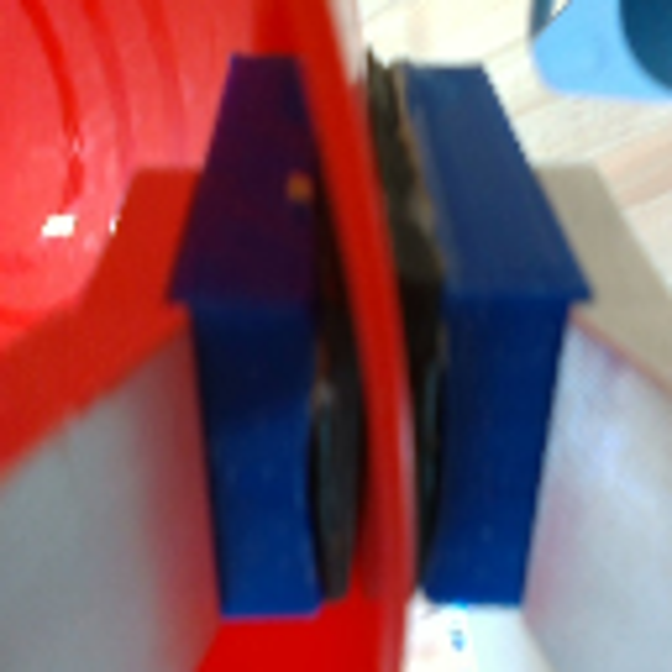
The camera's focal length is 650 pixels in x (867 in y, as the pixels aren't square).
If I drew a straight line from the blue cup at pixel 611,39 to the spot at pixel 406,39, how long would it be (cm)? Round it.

11 centimeters

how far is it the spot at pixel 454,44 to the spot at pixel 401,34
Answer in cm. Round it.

3 centimeters

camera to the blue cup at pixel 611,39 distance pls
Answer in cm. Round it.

27 centimeters

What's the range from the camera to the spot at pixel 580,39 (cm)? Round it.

29 centimeters

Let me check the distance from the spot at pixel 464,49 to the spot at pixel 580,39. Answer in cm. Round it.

8 centimeters

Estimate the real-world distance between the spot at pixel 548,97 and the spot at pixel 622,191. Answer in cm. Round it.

7 centimeters

